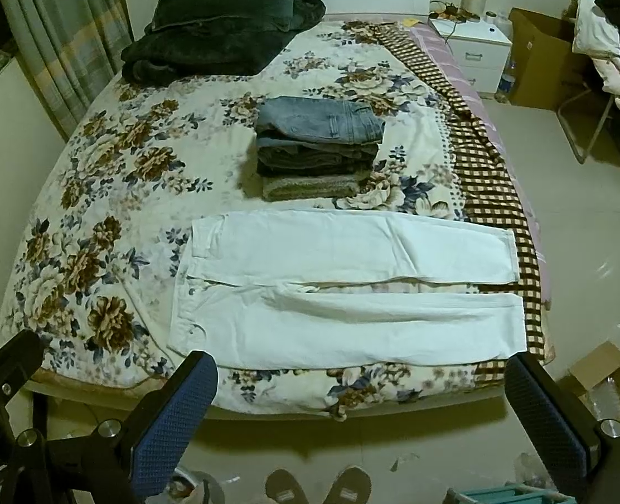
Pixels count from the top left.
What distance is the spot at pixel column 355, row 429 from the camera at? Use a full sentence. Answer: Judging by eye, the spot at pixel column 355, row 429 is 1.028m from the camera.
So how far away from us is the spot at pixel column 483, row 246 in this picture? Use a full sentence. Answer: Looking through the camera, the spot at pixel column 483, row 246 is about 0.773m away.
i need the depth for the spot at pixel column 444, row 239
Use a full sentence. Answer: The camera is separated from the spot at pixel column 444, row 239 by 0.797m.
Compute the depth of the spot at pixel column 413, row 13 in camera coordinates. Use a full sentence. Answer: In this image, the depth of the spot at pixel column 413, row 13 is roughly 1.604m.
